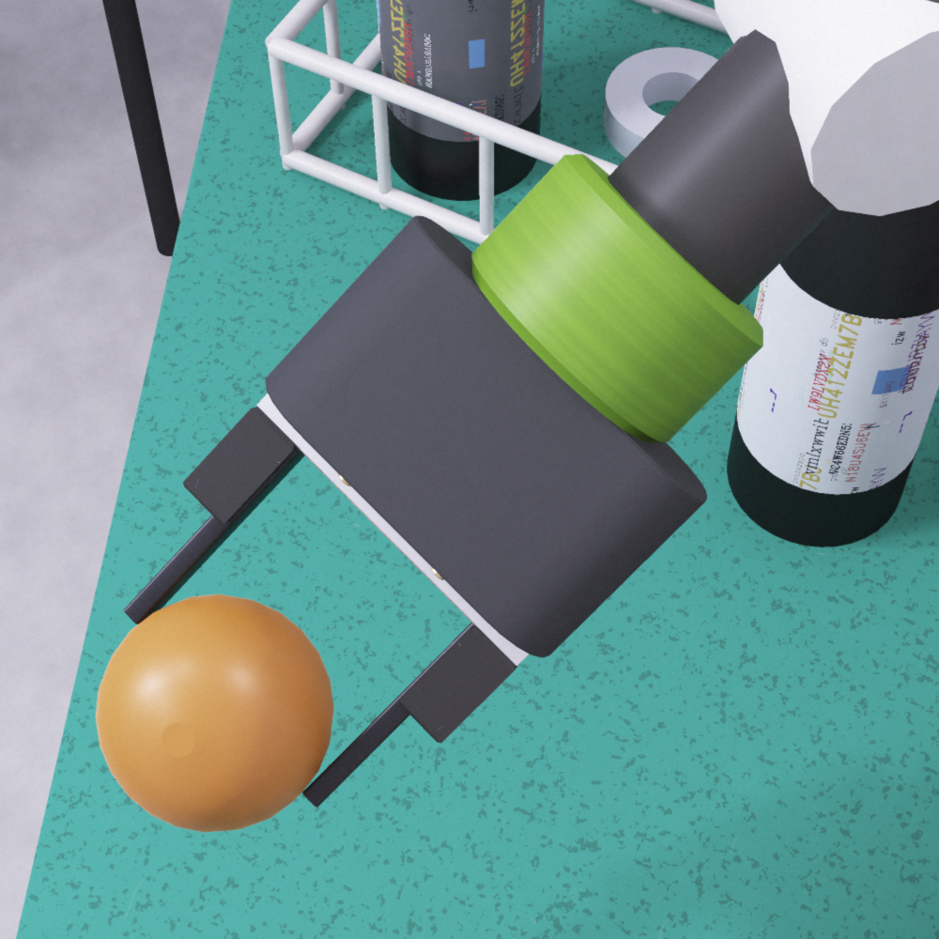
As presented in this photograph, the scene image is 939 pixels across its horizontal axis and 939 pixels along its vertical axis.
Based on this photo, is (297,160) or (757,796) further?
(297,160)

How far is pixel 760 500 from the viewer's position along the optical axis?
2.480 feet

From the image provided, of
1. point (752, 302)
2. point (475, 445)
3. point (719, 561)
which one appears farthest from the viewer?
point (752, 302)

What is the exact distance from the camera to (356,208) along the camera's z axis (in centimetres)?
87.6

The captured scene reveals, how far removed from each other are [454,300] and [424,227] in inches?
0.89

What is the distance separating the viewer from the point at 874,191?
1.444ft

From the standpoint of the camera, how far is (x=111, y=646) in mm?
738

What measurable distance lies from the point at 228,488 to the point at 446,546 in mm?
63

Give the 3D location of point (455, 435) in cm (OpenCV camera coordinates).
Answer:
(-0.3, -0.9, 45.3)

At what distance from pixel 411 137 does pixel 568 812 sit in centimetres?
33.7

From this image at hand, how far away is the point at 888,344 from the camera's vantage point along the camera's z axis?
0.651 meters

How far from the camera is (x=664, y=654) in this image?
73.4cm

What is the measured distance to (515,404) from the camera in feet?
1.475

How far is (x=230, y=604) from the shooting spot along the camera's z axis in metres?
0.482

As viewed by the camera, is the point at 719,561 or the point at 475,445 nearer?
the point at 475,445

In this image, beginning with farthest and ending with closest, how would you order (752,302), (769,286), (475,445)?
1. (752,302)
2. (769,286)
3. (475,445)

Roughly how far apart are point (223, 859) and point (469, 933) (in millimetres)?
98

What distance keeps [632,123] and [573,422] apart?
465mm

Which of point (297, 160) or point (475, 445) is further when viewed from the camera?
point (297, 160)

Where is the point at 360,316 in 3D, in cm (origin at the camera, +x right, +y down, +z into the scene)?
(-2.8, -3.9, 45.7)

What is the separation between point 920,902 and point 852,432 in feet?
0.585

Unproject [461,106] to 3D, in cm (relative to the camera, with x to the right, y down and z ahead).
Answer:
(-0.4, -16.1, 80.0)

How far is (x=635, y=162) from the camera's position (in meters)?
0.446
